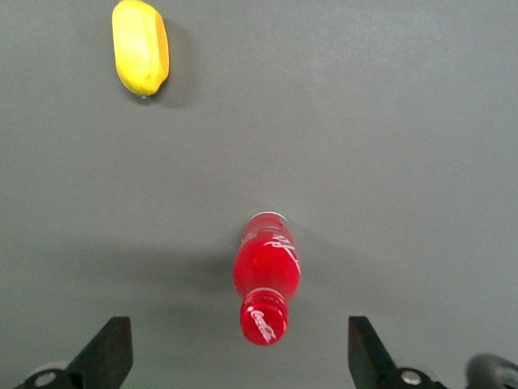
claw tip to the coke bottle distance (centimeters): 9.6
